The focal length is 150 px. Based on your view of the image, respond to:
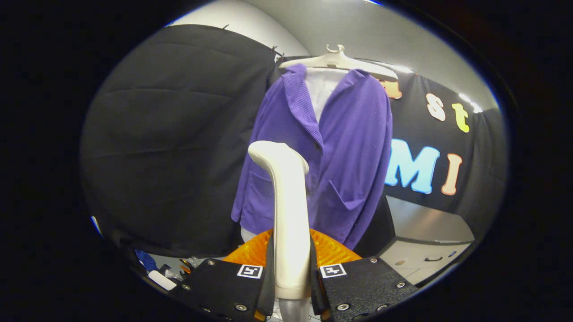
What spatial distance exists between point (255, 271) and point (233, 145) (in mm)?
942

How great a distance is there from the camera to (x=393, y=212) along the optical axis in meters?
0.362

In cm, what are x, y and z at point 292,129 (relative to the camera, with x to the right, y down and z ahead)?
(0.2, -10.4, 34.9)

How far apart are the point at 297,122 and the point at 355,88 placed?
17.6cm

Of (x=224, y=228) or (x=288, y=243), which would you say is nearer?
(x=288, y=243)

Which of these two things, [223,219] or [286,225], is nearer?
[286,225]

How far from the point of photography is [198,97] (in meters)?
0.635

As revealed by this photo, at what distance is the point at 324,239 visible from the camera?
0.112 m

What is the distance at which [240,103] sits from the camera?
881mm

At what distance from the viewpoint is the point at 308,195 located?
0.327 meters

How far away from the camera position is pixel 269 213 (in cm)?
39.1

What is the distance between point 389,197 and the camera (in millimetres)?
478

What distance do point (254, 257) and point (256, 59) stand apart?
4.453ft

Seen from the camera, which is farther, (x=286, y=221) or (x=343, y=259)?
(x=286, y=221)

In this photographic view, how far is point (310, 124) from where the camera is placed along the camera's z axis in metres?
0.320

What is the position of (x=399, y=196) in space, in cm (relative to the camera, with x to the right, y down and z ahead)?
(63.2, 19.6, 67.0)

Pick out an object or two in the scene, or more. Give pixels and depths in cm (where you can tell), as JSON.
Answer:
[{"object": "white shirt", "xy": [321, 89], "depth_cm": 34.0}, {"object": "garment steamer", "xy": [287, 210], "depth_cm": 11.8}, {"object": "white hanger", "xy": [339, 60]}, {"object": "blue cloth", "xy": [145, 260]}, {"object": "purple jacket", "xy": [333, 156], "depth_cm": 30.5}, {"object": "grey cabinet", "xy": [425, 246]}]

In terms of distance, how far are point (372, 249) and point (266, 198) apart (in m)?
0.364
